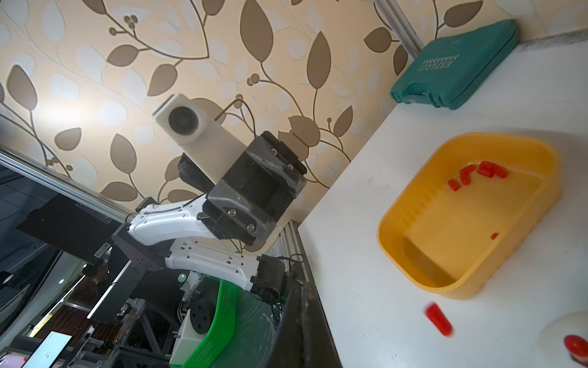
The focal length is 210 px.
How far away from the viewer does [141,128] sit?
0.63 meters

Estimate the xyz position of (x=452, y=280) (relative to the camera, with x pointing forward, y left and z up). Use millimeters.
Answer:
(314, -234, -143)

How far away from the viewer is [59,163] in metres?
0.62

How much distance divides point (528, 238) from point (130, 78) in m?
0.92

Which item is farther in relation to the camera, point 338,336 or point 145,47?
point 145,47

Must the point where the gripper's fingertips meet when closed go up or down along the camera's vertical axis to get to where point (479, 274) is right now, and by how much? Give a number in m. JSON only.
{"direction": "down", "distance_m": 0.059}

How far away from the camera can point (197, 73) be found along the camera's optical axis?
61.4 centimetres

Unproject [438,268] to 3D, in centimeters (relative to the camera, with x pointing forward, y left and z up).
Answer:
(33.6, -22.9, -13.5)

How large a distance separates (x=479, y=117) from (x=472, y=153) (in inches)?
4.43

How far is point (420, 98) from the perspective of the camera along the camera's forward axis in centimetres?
55.6

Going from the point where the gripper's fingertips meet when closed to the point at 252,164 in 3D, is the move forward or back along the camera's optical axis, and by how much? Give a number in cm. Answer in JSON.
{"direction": "forward", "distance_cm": 11.0}

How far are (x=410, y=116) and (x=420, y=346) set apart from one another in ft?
1.72

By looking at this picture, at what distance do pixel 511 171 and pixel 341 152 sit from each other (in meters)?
0.50

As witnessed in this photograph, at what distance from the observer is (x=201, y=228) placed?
361 mm

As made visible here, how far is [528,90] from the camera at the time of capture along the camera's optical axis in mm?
375

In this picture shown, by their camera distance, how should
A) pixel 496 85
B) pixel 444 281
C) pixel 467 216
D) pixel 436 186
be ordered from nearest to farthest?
pixel 444 281 → pixel 467 216 → pixel 436 186 → pixel 496 85

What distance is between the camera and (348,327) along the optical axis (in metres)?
0.41

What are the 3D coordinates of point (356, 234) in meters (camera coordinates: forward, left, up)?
(0.523, -0.146, -0.128)

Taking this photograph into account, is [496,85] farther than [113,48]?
No

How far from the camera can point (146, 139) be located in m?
0.65

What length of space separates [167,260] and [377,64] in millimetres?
819

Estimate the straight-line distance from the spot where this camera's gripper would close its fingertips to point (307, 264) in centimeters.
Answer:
55.3

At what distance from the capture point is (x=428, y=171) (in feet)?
1.27

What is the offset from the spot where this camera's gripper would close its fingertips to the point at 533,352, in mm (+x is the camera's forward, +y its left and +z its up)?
(128, -254, -125)

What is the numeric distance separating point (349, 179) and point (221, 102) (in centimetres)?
47.2

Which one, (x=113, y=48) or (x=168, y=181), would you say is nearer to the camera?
(x=113, y=48)

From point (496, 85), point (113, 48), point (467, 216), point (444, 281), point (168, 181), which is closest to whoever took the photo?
point (444, 281)
